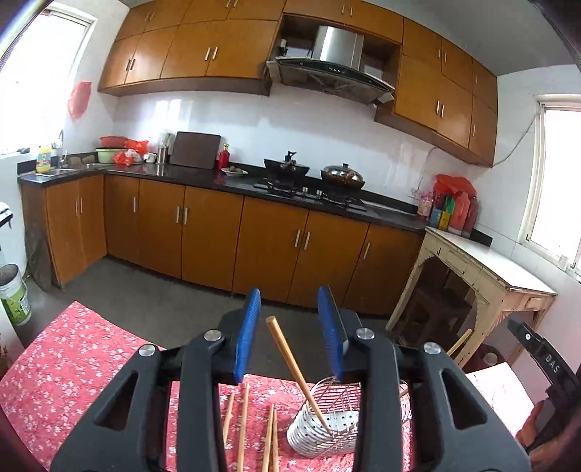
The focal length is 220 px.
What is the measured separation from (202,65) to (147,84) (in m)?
0.550

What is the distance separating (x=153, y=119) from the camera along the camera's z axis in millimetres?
1586

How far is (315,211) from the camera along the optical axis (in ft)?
4.156

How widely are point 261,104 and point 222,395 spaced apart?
72.65 inches

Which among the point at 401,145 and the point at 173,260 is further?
the point at 401,145

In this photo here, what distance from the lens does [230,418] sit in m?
0.242

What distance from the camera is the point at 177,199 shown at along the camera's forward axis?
1250 mm

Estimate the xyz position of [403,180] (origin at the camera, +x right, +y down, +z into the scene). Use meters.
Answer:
(0.996, -0.480, 1.734)

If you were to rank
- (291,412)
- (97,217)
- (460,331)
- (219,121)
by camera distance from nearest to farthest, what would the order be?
(291,412) < (460,331) < (97,217) < (219,121)

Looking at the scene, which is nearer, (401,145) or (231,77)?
(231,77)

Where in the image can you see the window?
(559, 181)

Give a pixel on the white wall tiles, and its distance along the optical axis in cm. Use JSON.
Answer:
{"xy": [254, 126], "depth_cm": 163.3}

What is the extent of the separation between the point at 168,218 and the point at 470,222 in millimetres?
2341

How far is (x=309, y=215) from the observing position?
127.7cm

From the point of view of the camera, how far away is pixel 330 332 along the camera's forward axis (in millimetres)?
83

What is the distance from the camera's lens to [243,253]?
53.67 inches

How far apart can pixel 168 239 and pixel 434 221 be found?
209.0cm

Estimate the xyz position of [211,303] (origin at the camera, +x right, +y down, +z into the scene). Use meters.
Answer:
(-0.511, 0.444, 1.362)

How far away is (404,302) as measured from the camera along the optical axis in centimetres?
135.7
